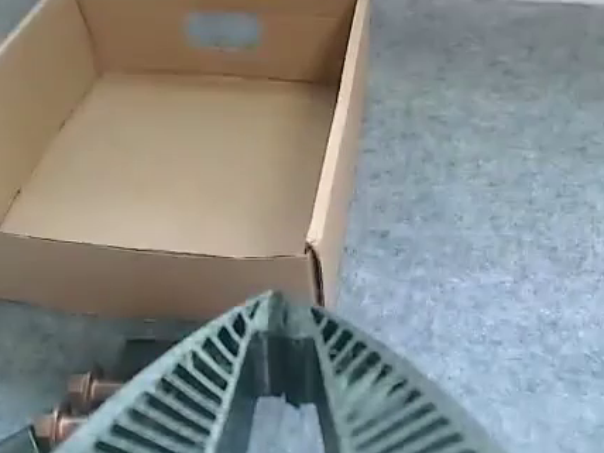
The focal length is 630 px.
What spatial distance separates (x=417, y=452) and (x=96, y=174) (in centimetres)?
31.0

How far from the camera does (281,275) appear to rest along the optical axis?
0.25 metres

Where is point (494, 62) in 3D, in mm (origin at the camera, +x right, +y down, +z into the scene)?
(119, -101, 380)

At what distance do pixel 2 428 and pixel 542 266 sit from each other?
0.795 feet

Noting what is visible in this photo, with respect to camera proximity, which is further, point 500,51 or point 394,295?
point 500,51

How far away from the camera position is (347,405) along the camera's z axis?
9.7 centimetres

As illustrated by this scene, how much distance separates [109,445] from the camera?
8.8 cm

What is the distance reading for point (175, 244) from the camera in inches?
12.80

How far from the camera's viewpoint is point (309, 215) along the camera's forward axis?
0.33m

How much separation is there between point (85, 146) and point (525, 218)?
9.77 inches

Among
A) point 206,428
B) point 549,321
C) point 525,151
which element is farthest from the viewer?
point 525,151

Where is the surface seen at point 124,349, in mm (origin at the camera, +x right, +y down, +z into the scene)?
(-73, 51, 279)

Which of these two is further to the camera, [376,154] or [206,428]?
[376,154]

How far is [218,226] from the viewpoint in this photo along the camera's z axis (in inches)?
13.00

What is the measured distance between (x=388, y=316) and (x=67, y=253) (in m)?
0.14

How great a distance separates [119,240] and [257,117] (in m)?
0.11

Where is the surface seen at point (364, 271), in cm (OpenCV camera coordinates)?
(3.0, 2.1, 30.0)

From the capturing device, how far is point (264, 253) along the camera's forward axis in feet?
1.04

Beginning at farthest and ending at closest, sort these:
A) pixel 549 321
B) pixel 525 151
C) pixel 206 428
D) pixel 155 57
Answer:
pixel 155 57 → pixel 525 151 → pixel 549 321 → pixel 206 428

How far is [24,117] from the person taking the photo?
0.36 m

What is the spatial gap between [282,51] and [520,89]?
0.14 meters

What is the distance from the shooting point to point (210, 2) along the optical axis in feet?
1.23

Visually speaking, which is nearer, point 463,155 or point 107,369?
point 107,369
